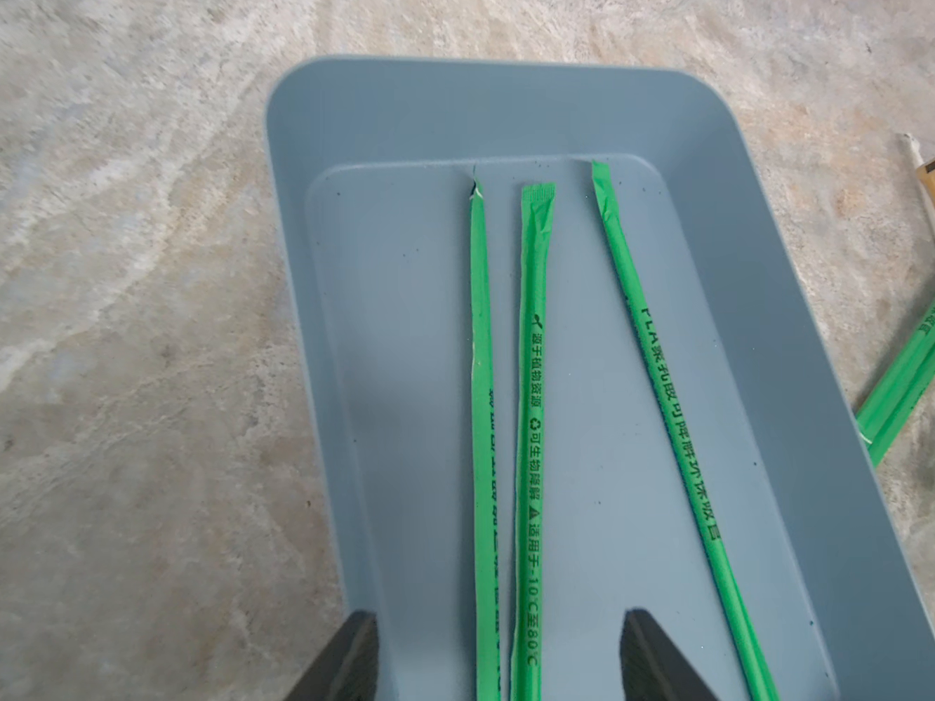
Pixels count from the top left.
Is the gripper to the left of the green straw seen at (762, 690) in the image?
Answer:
yes
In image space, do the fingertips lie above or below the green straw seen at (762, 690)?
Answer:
In the image, the fingertips are above the green straw seen at (762, 690).
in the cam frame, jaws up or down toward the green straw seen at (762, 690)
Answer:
Move down in the image.
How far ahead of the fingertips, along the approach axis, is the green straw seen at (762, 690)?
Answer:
It's 39 millimetres.
